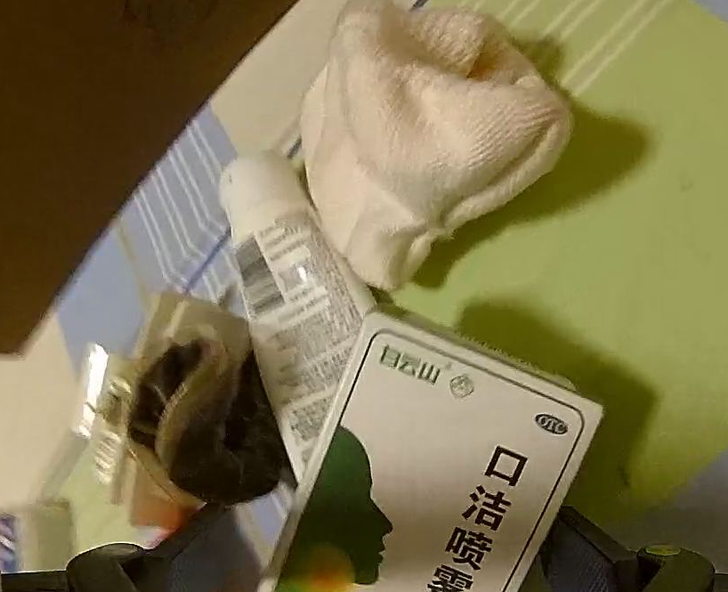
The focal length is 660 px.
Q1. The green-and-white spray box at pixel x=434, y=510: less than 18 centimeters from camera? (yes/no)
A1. Yes.

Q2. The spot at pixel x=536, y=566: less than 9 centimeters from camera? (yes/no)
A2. No.

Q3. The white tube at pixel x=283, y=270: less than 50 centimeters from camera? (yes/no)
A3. Yes.

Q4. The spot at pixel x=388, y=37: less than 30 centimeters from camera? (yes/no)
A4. Yes.

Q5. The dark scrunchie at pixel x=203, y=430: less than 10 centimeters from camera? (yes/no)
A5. No.

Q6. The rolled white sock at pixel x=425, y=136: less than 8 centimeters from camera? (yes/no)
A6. No.

